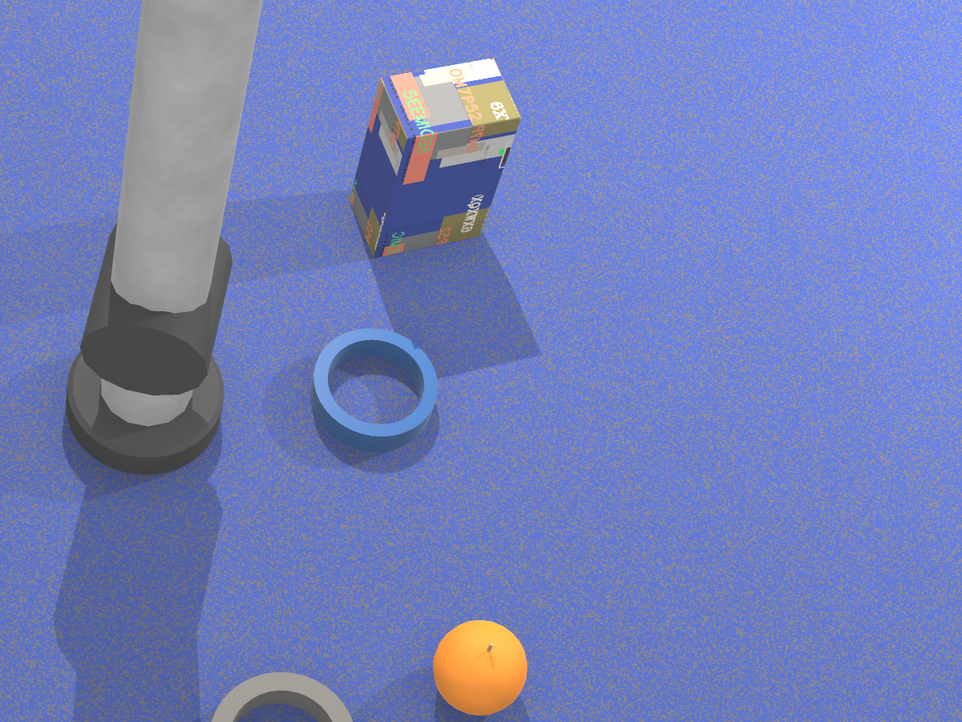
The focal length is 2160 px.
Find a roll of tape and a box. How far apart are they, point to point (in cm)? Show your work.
Roll of tape: at (390, 351), depth ≈ 170.4 cm
Box: at (433, 156), depth ≈ 166.0 cm
Gap across the image ≈ 15.4 cm
Depth gap = 170.4 - 166.0 = 4.4 cm
Total distance = √(gap across the image² + depth gap²) = √(15.4² + 4.4²) = 16.0 cm
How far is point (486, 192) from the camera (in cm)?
173.6
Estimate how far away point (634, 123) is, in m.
1.891
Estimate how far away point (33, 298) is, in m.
1.679
